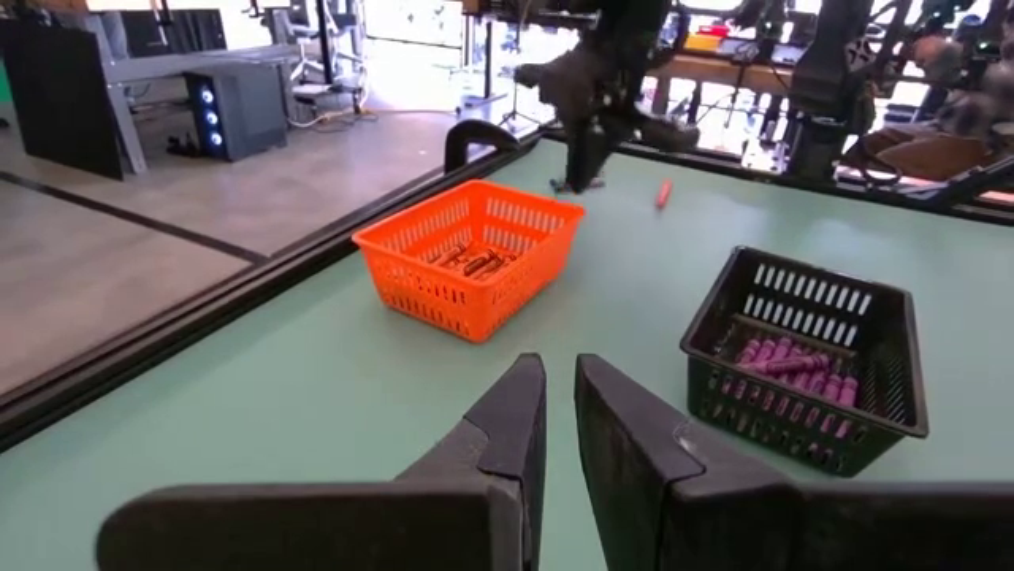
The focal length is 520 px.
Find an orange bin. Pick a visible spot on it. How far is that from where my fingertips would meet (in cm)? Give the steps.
Where the fingertips would meet: pixel (559, 379), depth ≈ 11.0 cm
Orange bin: pixel (484, 214), depth ≈ 47.3 cm
Ahead = object depth - fingertip depth = 47.3 - 11.0 = 36.3 cm
Right of the fingertips ≈ -3.6 cm
Down from the fingertips ≈ -8.8 cm
Distance = √(ahead² + right² + down²) = √(36.3² + (-3.6)² + (-8.8)²) = 37.5 cm
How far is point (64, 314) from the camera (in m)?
1.573
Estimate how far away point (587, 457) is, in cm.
9.3
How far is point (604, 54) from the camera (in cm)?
40.0
